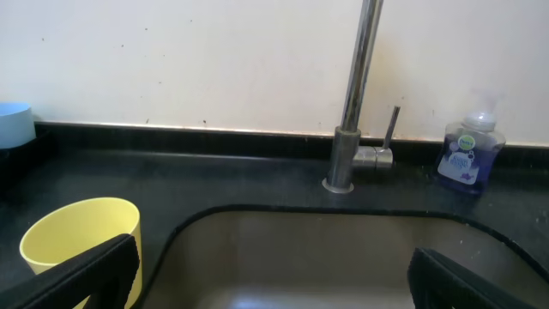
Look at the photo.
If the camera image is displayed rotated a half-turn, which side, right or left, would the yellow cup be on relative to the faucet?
Right

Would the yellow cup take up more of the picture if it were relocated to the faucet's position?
No

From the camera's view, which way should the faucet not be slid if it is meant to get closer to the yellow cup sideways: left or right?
Right

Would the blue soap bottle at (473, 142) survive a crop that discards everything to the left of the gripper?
Yes

